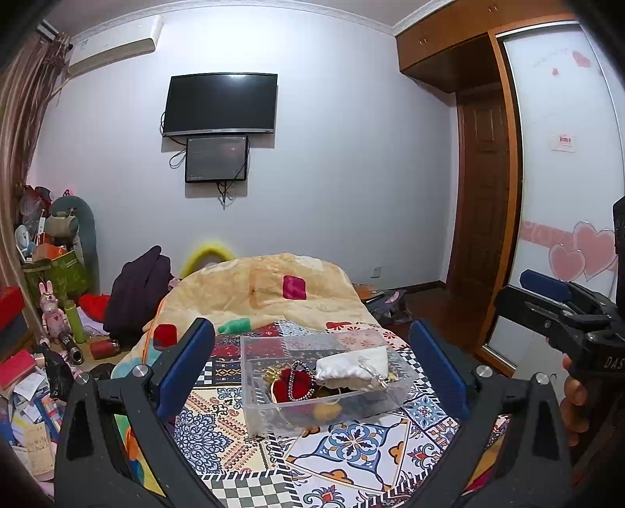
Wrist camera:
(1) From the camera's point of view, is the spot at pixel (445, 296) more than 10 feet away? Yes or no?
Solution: No
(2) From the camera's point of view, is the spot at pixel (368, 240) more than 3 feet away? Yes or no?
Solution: Yes
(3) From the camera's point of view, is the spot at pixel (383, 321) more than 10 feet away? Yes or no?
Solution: No
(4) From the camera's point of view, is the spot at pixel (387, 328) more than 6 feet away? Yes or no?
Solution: No
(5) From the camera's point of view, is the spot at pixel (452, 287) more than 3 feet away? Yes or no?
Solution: Yes
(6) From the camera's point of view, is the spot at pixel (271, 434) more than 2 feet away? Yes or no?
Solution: No
